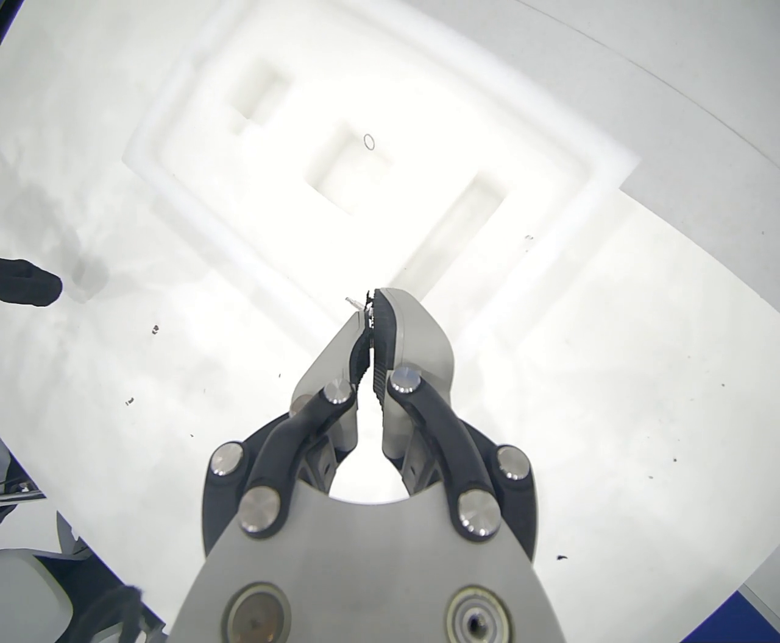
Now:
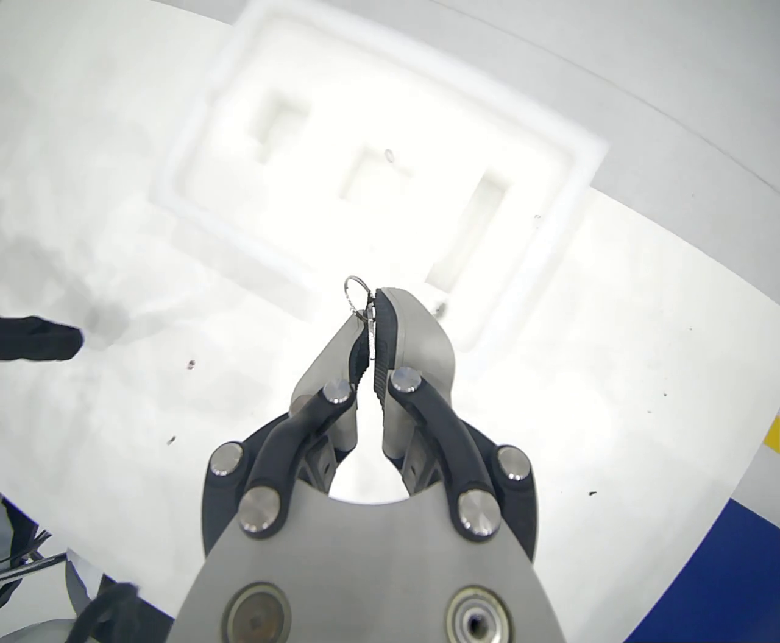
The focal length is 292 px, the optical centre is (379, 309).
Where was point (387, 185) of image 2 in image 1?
[365, 173]
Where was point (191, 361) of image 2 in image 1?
[156, 327]
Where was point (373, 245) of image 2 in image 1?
[339, 238]
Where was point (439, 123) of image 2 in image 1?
[433, 109]
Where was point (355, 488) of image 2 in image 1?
hidden
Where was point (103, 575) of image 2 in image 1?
[62, 512]
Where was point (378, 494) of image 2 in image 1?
hidden
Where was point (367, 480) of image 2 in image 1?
hidden
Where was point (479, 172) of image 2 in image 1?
[471, 171]
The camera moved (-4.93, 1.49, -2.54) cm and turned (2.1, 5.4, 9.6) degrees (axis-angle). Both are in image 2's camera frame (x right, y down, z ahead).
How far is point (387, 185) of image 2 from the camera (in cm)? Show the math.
Same point in image 1: (365, 173)
Lens distortion: small
Without the rotation = (365, 173) rotated by (-2.1, -5.4, -9.6) degrees = (316, 191)
Disparity in x = 316 - 387 = -71 px
Pixels from centre = 316 - 379 = -63 px
Depth = (focal length × move right - pixels from centre × move ahead) / disparity = (292 × (-4.93) - (-63) × (-2.54)) / (-71) = (-1439.56 - 160.02) / (-71) = -1599.58 / (-71) = 22.5 cm
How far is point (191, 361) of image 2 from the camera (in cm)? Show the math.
Same point in image 1: (156, 327)
Lens distortion: small
Without the rotation = (156, 327) rotated by (-2.1, -5.4, -9.6) degrees = (115, 382)
Disparity in x = 115 - 191 = -76 px
Pixels from centre = 115 - 379 = -264 px
Depth = (focal length × move right - pixels from centre × move ahead) / disparity = (292 × (-4.93) - (-264) × (-2.54)) / (-76) = (-1439.56 - 670.56) / (-76) = -2110.12 / (-76) = 27.8 cm
